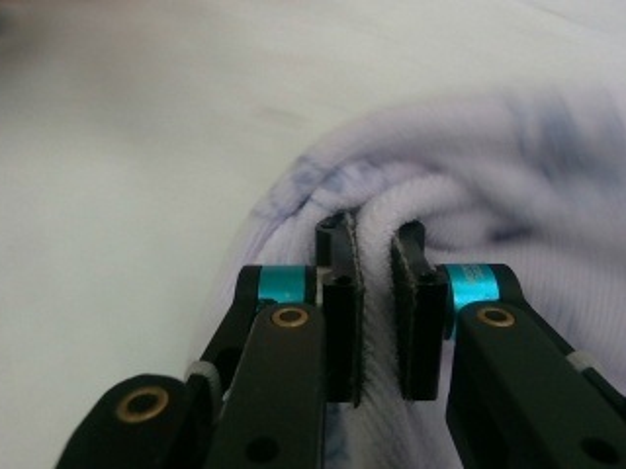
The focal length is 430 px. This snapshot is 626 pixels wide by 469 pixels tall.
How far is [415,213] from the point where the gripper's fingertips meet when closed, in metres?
0.025

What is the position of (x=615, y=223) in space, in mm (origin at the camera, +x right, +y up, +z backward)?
(81, 3, -111)

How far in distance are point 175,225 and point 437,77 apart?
116 millimetres

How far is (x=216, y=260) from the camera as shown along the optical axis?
0.145 meters

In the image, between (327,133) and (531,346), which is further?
(327,133)

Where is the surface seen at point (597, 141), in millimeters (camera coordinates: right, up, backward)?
(87, 29, -127)

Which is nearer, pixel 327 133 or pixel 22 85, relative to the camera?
pixel 327 133

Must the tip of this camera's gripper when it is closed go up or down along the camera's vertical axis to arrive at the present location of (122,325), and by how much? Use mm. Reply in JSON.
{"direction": "down", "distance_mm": 24}

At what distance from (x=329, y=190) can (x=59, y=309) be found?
10.5 cm

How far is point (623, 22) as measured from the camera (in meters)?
0.159

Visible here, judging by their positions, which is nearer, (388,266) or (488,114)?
(388,266)

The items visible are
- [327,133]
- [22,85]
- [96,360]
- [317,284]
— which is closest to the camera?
[317,284]

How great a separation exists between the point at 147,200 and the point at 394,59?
4.48 inches

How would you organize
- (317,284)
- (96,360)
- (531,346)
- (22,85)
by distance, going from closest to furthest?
(531,346) → (317,284) → (96,360) → (22,85)

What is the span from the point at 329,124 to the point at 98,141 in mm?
102

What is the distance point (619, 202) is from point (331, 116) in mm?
100

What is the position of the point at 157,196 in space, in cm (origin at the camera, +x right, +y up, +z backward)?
(-6.0, 1.5, -16.6)

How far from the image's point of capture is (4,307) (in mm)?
158

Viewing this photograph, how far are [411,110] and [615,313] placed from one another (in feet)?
0.294

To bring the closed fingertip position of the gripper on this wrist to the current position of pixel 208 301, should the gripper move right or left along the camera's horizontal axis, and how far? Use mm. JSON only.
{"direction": "left", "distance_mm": 45}

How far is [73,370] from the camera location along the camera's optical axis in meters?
0.141

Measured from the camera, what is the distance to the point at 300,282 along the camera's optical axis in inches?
3.49

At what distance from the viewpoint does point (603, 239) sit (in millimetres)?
110

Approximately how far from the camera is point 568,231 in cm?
11.4

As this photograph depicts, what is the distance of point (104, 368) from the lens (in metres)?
0.140

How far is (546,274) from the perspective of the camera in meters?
0.111

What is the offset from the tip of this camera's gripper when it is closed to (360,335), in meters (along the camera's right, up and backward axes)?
(-0.002, -0.014, 0.026)
